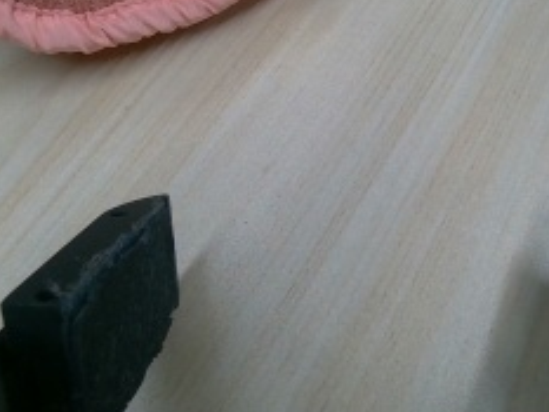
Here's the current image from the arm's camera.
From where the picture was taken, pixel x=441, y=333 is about 0.10 m away.
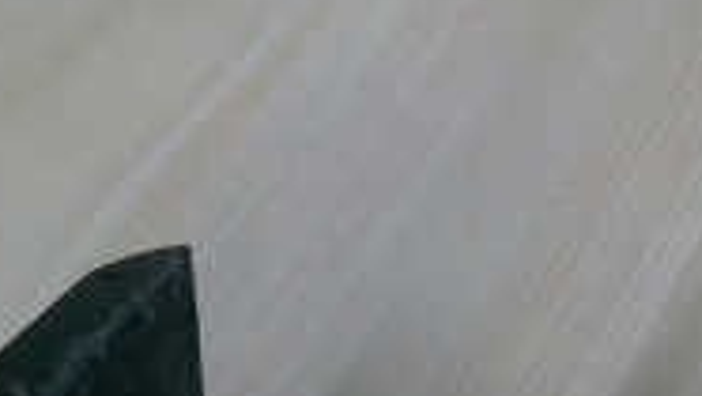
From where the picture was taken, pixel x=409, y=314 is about 0.13 m away.
